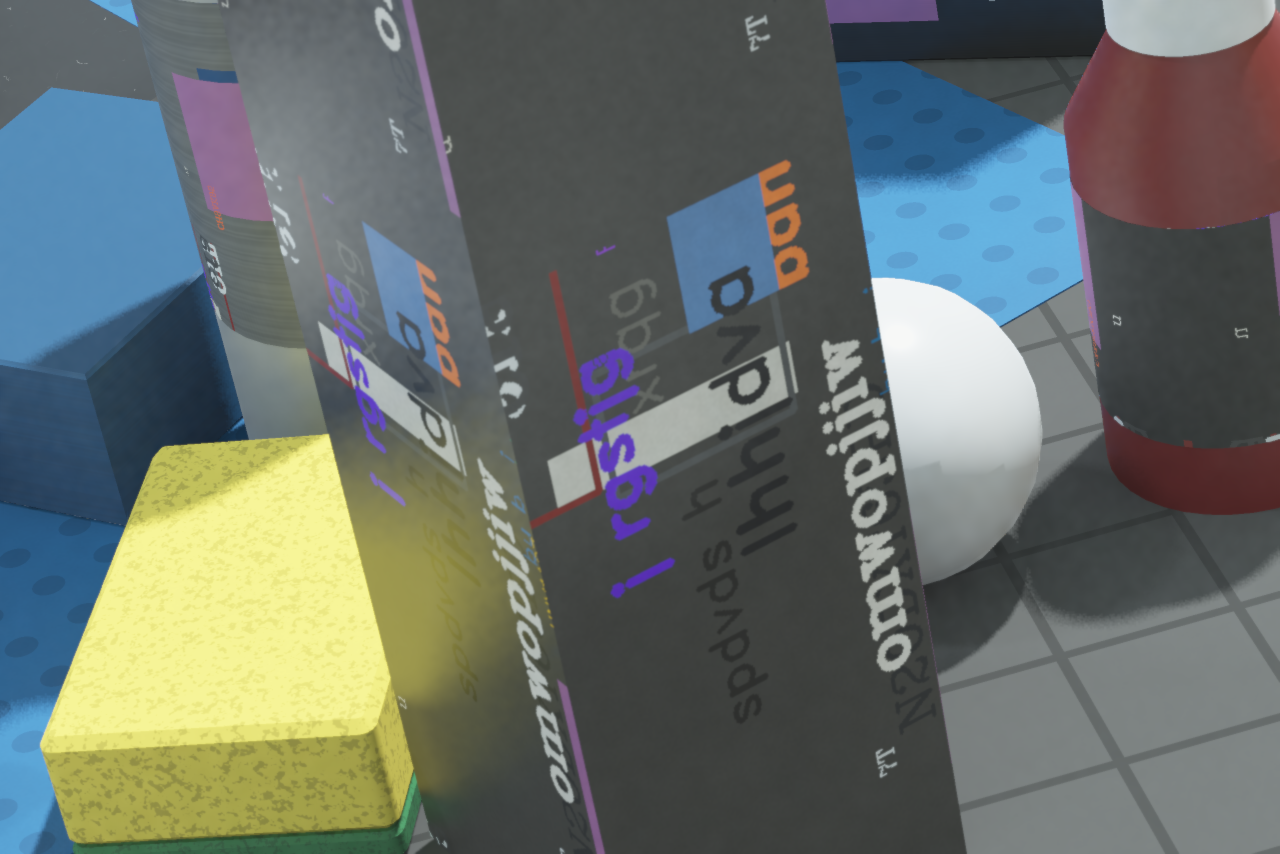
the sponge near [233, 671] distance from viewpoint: 72.4 cm
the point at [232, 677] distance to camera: 72.2 cm
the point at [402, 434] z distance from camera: 64.7 cm
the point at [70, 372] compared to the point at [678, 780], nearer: the point at [678, 780]
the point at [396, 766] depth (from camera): 71.8 cm
